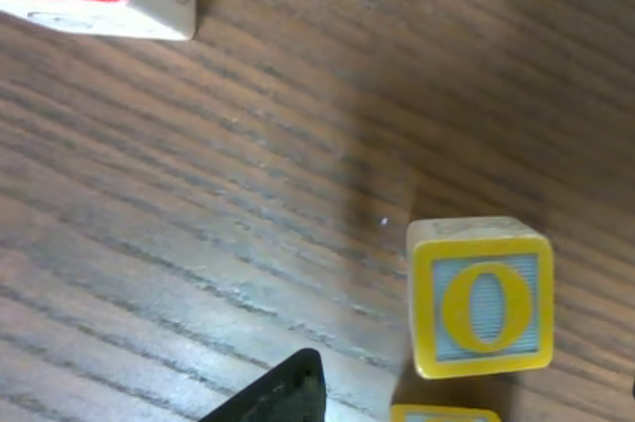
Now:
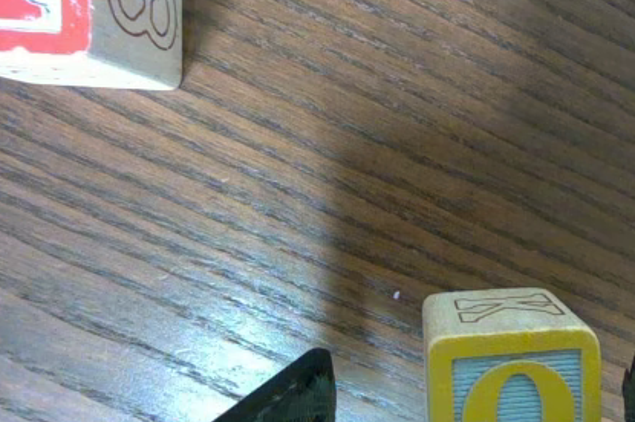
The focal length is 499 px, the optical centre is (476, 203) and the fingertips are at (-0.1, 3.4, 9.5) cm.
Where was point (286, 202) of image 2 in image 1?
[289, 140]
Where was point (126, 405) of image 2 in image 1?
[152, 315]
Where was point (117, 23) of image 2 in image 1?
out of view
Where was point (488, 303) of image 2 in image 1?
[463, 223]
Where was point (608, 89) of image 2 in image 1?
[567, 47]
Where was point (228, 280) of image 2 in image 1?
[239, 208]
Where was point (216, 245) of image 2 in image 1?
[228, 177]
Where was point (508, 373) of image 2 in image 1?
[478, 273]
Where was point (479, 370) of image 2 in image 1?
[454, 270]
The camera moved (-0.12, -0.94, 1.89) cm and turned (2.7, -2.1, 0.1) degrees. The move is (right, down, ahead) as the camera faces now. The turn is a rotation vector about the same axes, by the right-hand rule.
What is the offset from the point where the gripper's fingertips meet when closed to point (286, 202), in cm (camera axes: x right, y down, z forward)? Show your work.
Same point in image 1: (289, 140)
Lens distortion: small
Without the rotation = (289, 140) rotated by (-2.7, 2.1, -0.1) degrees = (310, 165)
Shift in y = 165 - 202 = -37 px
Pixels from centre = 165 - 203 = -38 px
Depth = (focal length * move down - pixels from centre * move ahead) / shift = (499 * (-0.94) - (-38) * 1.89) / (-37) = (-469.06 - (-71.82)) / (-37) = -397.24 / (-37) = 10.7 cm
Right of the camera = (x - centre x) * depth / focal length = (286 - 476) * 10.7 / 499 = -4.1 cm
Down from the camera = (y - centre y) * depth / focal length = (202 - 203) * 10.7 / 499 = 0.0 cm
From the fingertips = (right, down, depth) - fingertips = (-4.1, 0.0, 10.7) - (-0.1, 3.4, 9.5) = (-4.0, -3.4, 1.2) cm
Is that point where the fingertips would close? no
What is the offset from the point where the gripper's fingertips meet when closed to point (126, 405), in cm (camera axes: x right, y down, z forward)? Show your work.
Same point in image 1: (152, 315)
Lens distortion: small
Without the rotation = (152, 315) rotated by (-2.7, 2.1, -0.1) degrees = (174, 338)
Shift in y = 338 - 405 = -67 px
Pixels from centre = 338 - 203 = 135 px
Depth = (focal length * move down - pixels from centre * move ahead) / shift = (499 * (-0.94) - 135 * 1.89) / (-67) = (-469.06 - 255.15) / (-67) = -724.21 / (-67) = 10.8 cm
Right of the camera = (x - centre x) * depth / focal length = (126 - 476) * 10.8 / 499 = -7.6 cm
Down from the camera = (y - centre y) * depth / focal length = (405 - 203) * 10.8 / 499 = 4.4 cm
From the fingertips = (right, down, depth) - fingertips = (-7.6, 4.4, 10.8) - (-0.1, 3.4, 9.5) = (-7.5, 1.0, 1.3) cm
Is that point where the fingertips would close? no
